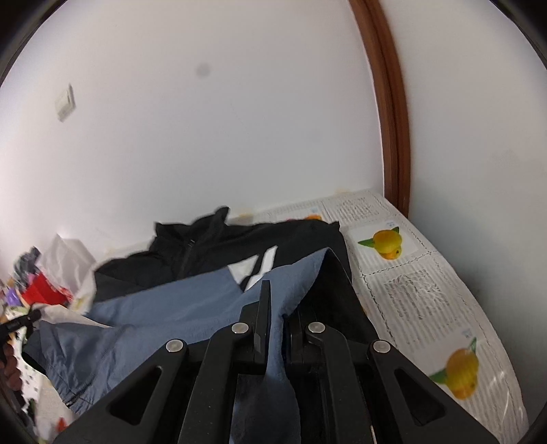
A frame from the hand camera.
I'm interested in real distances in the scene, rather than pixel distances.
how far is it the point at (132, 172) to the point at (248, 222) Answer: about 327 millimetres
i need the depth for the point at (345, 147) Answer: about 435 millimetres
How far off is the point at (175, 130) from whoever took this picture? Answer: about 383 millimetres
How much distance separates the camera from the point at (248, 222)? Answer: about 474 millimetres
Can you measure the point at (199, 149) to the point at (175, 130)? Answer: about 73 millimetres
What's the length of the vector from the point at (220, 133) to the point at (345, 147)? Answer: about 276 millimetres
